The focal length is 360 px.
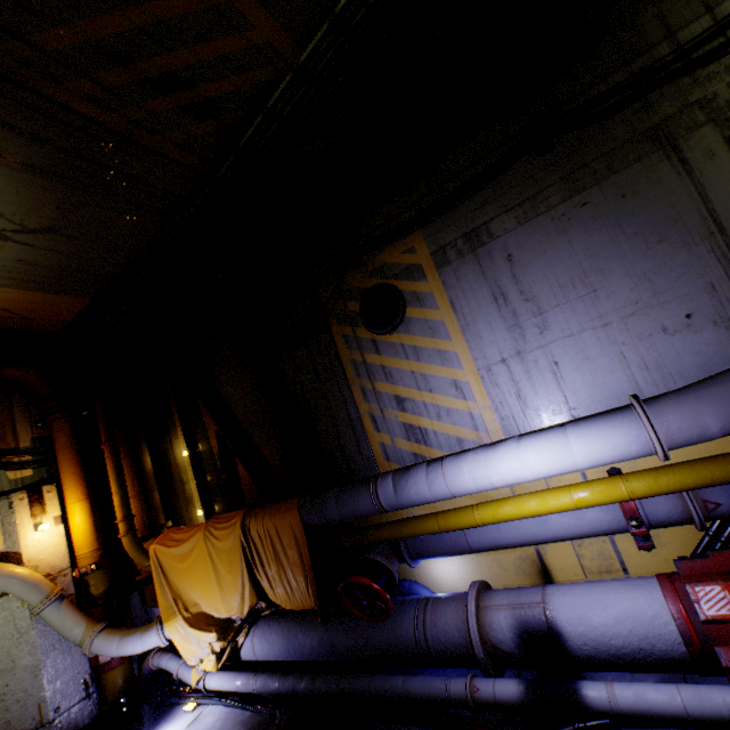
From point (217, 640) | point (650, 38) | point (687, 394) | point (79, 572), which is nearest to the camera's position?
point (687, 394)

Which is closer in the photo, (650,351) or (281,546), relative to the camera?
(650,351)

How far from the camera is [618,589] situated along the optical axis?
141 inches

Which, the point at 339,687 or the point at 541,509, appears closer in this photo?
the point at 541,509

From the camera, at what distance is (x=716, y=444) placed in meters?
3.94

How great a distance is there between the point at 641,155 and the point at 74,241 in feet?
25.4

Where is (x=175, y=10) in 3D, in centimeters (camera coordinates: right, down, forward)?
(-173, -323, 333)

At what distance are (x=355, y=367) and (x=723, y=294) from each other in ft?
15.3

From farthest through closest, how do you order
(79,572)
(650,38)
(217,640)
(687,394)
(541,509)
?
(79,572)
(217,640)
(650,38)
(541,509)
(687,394)

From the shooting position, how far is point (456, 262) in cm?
529

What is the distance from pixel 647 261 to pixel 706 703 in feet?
13.3

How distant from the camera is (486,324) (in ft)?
16.8

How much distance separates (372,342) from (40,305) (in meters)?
6.20

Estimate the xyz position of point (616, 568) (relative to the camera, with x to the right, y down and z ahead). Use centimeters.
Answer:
(303, 246, 440)

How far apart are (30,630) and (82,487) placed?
2260 millimetres

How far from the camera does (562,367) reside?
15.3ft

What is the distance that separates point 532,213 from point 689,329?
2.24 m

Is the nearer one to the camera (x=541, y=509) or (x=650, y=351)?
(x=541, y=509)

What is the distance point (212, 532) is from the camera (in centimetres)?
619

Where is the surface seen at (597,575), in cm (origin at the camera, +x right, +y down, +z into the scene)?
(286, 260, 450)

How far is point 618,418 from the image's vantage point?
11.2ft

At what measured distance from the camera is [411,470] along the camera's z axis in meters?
4.50

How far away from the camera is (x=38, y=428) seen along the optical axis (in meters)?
7.22
